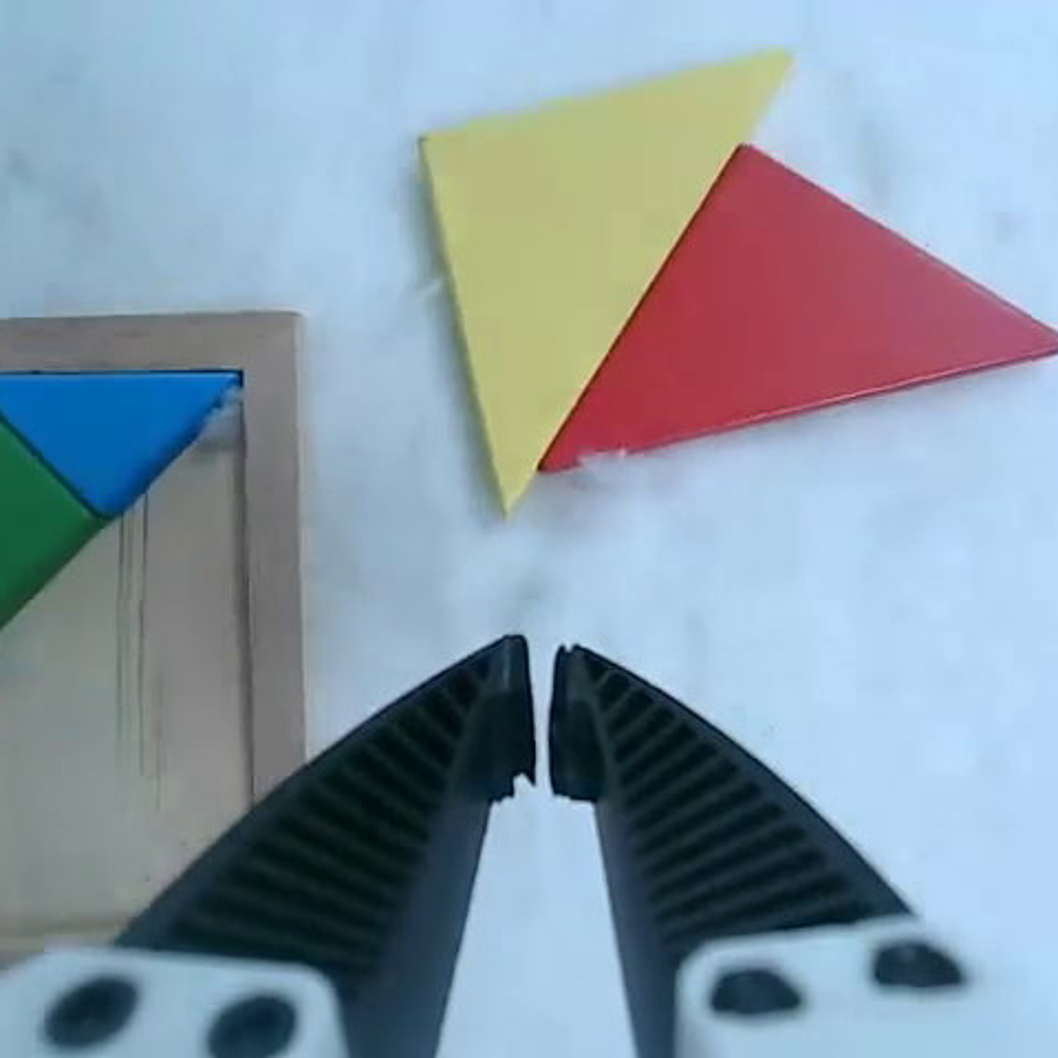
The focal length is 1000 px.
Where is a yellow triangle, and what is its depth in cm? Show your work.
Position in the image: (554, 245)
Endpoints: (424, 140), (649, 283)
Apparent size = sqrt((649 - 424)^2 + (283 - 140)^2) = 267 px
Physical size: about 4.9 cm
Depth = focal length * physical size / apparent size = 1000 * 4.9 / 267 = 18.4 cm
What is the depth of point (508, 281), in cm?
18.0
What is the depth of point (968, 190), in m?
0.19
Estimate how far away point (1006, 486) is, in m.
0.18
